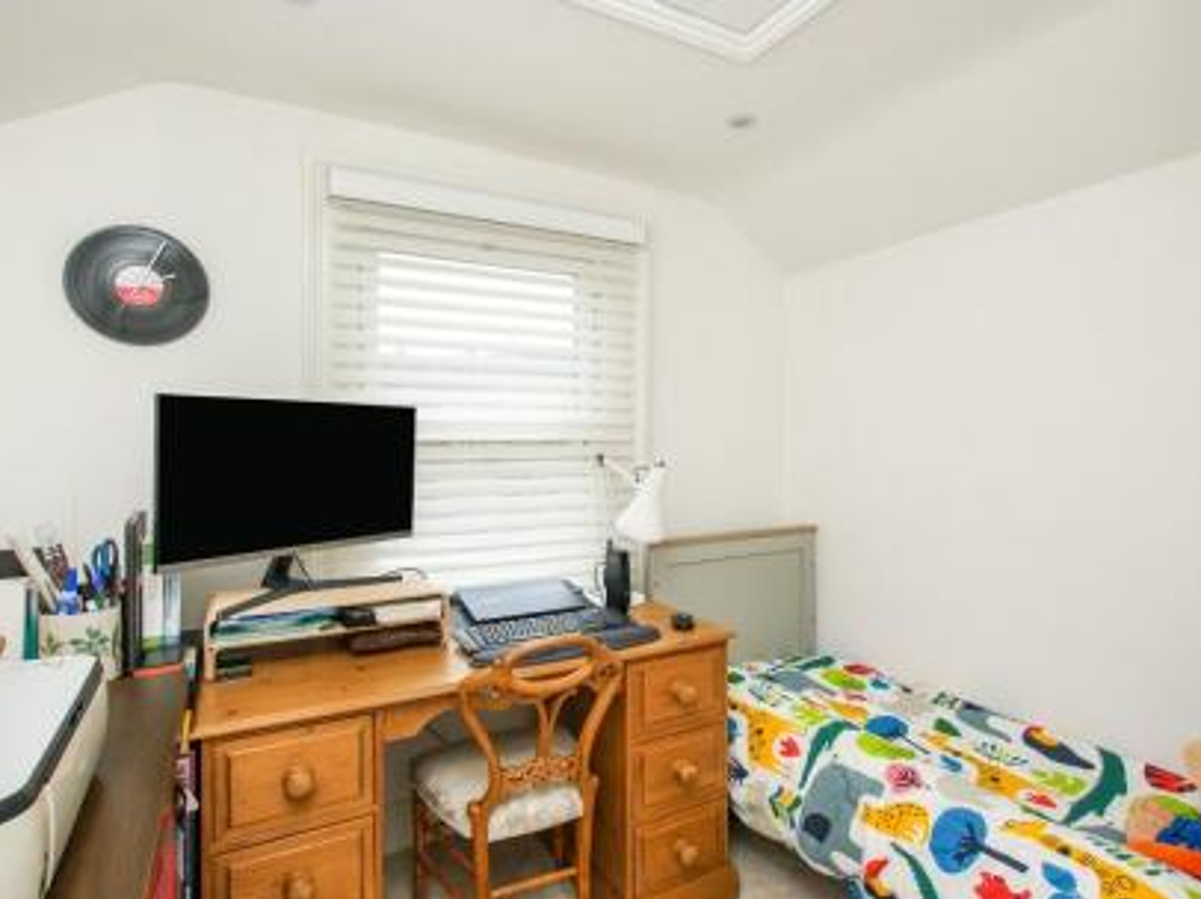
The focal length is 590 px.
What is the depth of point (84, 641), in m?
1.305
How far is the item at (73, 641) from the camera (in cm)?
136.0
